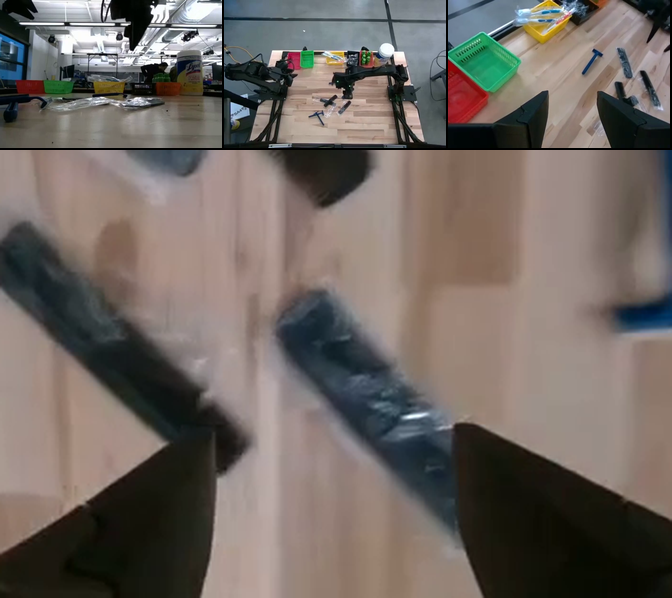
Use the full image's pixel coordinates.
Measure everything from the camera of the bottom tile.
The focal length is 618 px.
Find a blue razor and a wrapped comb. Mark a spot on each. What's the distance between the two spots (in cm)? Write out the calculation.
Blue razor: pixel (671, 169), depth ~ 20.8 cm
Wrapped comb: pixel (378, 410), depth ~ 23.7 cm
Gap in the image plane ~ 12.8 cm
Depth gap = 23.7 - 20.8 = 2.9 cm
Straight-line distance = sqrt(gap in the image plane**2 + depth gap**2) = sqrt(12.8**2 + 2.9**2) = 13.1 cm
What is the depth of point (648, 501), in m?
0.23
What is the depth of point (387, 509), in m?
0.25
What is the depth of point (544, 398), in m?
0.23
